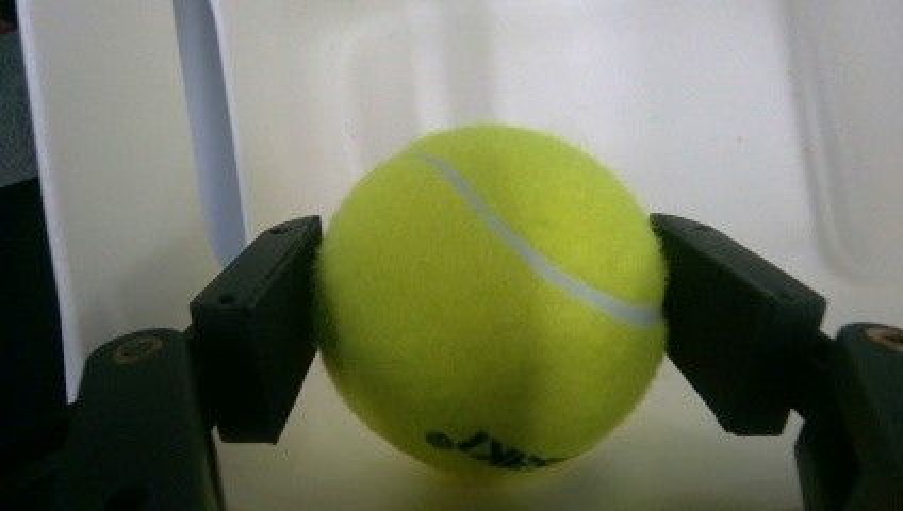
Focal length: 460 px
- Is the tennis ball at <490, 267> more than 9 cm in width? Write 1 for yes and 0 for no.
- 0
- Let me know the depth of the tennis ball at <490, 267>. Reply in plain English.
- Depth: 8 cm.
